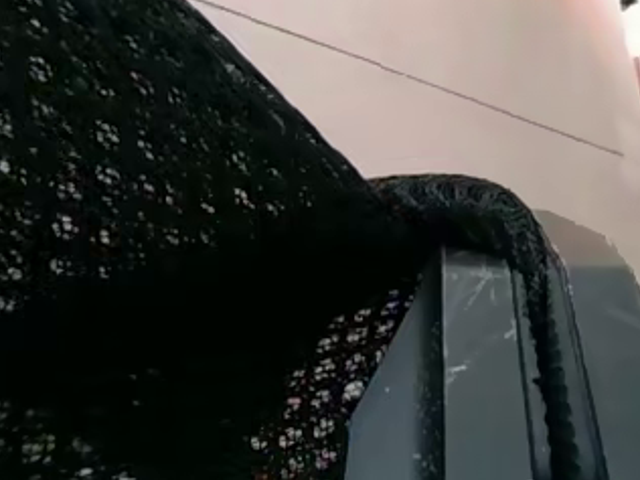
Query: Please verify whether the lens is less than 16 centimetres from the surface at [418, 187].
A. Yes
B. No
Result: A
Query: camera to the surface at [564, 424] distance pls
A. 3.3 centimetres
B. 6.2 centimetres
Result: B
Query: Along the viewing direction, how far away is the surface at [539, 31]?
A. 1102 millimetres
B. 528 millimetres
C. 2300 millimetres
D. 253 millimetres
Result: B
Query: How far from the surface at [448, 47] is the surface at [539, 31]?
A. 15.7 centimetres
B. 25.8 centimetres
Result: A
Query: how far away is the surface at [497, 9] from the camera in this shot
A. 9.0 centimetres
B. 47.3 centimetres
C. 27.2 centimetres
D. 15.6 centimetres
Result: B
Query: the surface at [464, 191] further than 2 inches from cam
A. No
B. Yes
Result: B
